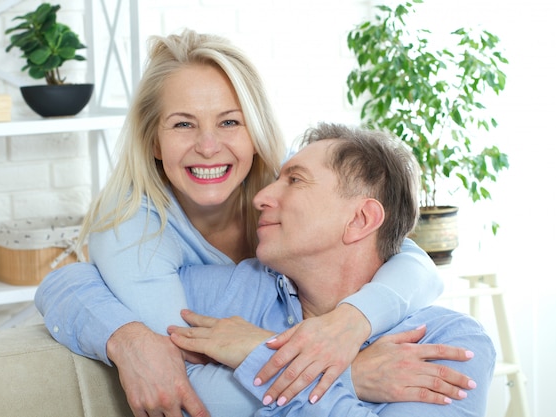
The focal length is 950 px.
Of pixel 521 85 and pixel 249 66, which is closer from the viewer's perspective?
pixel 249 66

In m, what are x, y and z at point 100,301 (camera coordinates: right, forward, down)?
(-0.31, 1.66, 0.16)

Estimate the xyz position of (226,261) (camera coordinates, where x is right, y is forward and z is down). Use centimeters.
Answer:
(-10, 193, 11)

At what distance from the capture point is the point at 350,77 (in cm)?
289

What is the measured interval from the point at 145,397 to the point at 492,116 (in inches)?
62.1

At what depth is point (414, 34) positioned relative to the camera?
3044 mm

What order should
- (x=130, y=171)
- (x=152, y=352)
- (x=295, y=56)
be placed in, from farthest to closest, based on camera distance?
(x=295, y=56) → (x=130, y=171) → (x=152, y=352)

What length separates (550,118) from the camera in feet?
8.35

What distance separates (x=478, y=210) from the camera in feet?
9.53

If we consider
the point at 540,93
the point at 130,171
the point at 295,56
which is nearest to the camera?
the point at 130,171

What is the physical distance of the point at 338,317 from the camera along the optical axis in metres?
1.49

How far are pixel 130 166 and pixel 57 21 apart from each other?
1135 millimetres

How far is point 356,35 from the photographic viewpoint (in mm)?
2864

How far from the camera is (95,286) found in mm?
1705

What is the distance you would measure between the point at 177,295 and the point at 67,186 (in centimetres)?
132

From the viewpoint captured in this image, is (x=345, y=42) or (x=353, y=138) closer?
(x=353, y=138)

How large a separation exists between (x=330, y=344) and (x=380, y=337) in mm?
123

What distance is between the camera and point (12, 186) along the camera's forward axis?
2.84 meters

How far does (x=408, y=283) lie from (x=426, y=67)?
1.21m

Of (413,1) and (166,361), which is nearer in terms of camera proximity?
(166,361)

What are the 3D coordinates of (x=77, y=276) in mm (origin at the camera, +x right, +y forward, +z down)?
(-367, 1743, 125)

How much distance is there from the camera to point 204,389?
1.57 metres

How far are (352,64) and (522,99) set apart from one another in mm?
776
